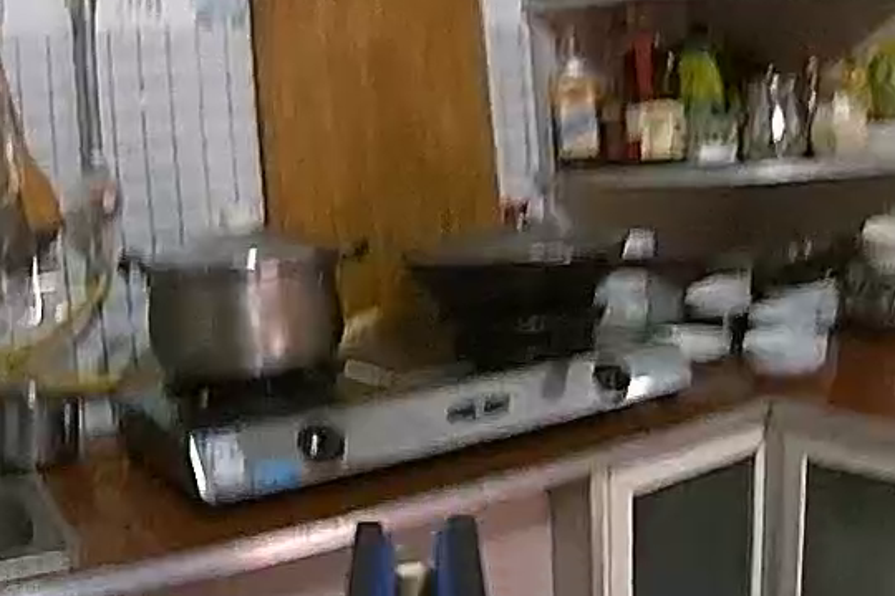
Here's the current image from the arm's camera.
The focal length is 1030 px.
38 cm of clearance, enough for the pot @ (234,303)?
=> Yes
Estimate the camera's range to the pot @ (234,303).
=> 47.4 in, roughly.
